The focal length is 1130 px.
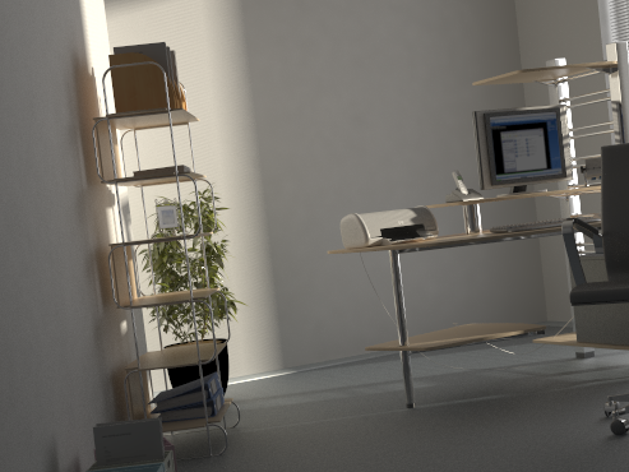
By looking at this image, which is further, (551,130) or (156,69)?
(551,130)

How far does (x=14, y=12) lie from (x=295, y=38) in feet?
10.4

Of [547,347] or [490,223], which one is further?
[490,223]

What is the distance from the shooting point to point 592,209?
22.9 ft

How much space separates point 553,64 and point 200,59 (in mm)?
1983

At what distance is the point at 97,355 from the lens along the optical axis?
4.34 meters

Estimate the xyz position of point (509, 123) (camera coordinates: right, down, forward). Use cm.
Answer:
(94, -54, 544)

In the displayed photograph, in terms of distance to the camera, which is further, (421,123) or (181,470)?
(421,123)

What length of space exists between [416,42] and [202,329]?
243 cm

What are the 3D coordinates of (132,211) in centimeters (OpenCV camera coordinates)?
(-100, -13, 627)

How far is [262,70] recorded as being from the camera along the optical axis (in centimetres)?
665

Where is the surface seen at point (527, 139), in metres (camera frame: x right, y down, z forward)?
(1.03, -0.47, 5.47)

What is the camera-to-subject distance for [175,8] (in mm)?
6427

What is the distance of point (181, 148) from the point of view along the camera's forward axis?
6.41m

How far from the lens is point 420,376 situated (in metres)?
5.89

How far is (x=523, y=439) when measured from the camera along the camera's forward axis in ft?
13.5

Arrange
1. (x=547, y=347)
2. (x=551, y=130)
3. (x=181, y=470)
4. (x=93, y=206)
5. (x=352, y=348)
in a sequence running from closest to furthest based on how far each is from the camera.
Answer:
1. (x=181, y=470)
2. (x=93, y=206)
3. (x=551, y=130)
4. (x=547, y=347)
5. (x=352, y=348)

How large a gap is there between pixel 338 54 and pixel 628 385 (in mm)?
2893

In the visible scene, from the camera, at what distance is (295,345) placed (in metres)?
6.67

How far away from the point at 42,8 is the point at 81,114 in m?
0.55

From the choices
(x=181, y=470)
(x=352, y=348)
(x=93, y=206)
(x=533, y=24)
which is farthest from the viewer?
(x=533, y=24)

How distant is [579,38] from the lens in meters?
6.92

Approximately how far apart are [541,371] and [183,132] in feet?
7.88
